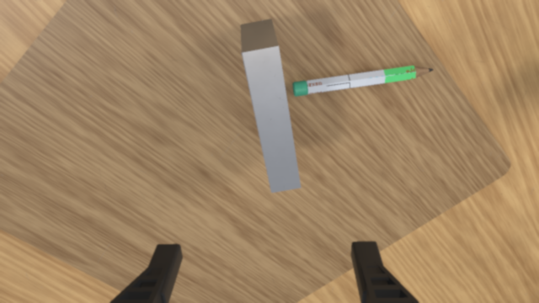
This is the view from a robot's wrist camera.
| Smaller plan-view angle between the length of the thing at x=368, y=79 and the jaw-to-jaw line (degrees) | 4 |
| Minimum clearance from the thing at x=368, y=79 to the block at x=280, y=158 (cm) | 0.7 |
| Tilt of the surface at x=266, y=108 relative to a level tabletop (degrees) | 0 |
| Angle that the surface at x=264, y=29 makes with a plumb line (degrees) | 0 |
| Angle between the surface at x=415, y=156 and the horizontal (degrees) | 0 |
